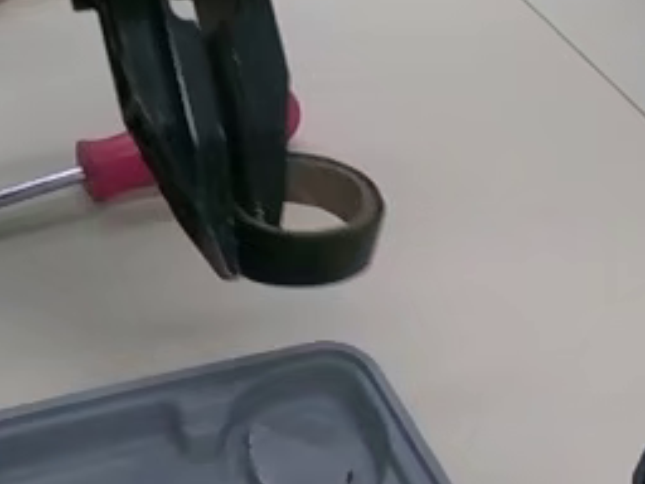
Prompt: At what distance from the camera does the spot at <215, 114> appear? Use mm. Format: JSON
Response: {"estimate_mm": 205}

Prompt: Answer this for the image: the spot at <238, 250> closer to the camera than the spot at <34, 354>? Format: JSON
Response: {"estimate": true}

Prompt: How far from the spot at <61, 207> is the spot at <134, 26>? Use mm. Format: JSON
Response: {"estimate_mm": 151}

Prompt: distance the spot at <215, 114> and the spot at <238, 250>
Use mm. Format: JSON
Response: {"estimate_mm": 28}

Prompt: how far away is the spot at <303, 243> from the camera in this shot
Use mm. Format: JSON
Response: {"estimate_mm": 200}

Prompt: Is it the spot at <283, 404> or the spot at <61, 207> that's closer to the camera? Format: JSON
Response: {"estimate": "spot at <283, 404>"}

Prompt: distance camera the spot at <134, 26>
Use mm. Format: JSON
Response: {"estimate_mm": 204}

